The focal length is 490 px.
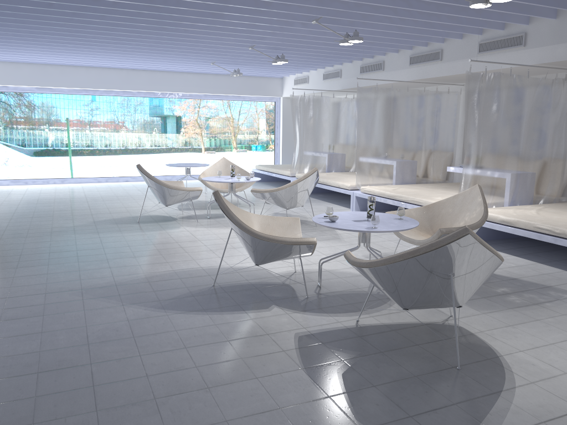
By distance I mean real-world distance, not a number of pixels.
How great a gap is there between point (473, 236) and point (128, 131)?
1130 centimetres

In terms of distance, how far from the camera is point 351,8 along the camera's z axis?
16.8 ft

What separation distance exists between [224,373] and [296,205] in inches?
158

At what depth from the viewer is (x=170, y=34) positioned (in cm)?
676

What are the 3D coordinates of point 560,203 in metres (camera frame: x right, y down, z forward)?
(3.26, -0.10, 5.78)

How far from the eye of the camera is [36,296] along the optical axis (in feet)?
11.8

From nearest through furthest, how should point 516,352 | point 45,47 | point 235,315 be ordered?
point 516,352 → point 235,315 → point 45,47

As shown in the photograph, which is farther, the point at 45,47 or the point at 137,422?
the point at 45,47

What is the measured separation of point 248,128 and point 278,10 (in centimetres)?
861

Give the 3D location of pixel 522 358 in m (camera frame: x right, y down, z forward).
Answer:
(1.32, 0.81, 2.71)

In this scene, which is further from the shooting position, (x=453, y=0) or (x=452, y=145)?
(x=452, y=145)

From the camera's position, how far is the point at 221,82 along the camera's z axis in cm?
1141

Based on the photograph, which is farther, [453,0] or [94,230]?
[94,230]

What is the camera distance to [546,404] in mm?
2250

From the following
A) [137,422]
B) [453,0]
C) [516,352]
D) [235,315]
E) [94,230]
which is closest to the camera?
[137,422]

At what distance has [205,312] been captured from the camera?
10.9 ft

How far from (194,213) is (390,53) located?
4.14 m

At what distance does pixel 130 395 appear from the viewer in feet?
7.48

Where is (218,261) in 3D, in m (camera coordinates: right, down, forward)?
(-0.60, 0.46, 4.59)

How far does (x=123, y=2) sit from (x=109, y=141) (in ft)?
25.0

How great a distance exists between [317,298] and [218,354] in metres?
1.11

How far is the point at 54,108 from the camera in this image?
1167 cm

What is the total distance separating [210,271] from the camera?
4.27 m
